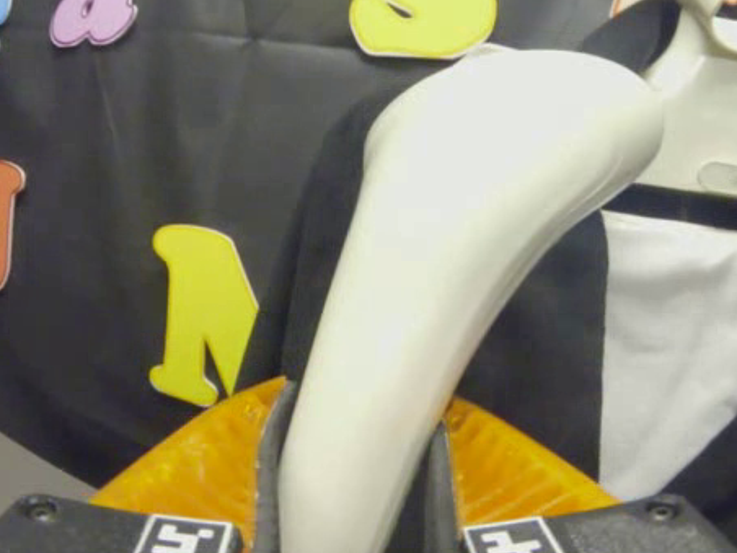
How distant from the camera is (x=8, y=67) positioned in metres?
0.688

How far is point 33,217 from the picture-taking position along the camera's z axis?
2.398 ft

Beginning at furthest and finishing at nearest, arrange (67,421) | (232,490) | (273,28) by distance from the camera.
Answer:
(67,421), (273,28), (232,490)

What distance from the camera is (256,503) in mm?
93

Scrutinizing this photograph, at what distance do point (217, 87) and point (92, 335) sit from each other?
48.2 centimetres

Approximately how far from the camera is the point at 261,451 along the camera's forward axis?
11.1 cm

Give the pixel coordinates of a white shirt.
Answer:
(706, 351)

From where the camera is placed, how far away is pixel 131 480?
0.307 feet

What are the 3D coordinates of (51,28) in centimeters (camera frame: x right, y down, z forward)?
(-53.3, -43.7, 65.6)

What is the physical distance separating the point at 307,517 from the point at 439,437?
3.8 centimetres

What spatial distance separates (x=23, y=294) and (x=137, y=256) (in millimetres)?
288

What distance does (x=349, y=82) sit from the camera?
58.2 cm

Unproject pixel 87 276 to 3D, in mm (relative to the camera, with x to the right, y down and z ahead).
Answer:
(-428, 19, 728)

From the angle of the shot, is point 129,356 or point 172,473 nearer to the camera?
point 172,473

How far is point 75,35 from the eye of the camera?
2.128ft

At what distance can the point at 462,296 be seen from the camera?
0.117 meters

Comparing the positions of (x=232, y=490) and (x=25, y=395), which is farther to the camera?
(x=25, y=395)

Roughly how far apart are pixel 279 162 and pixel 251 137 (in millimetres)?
53
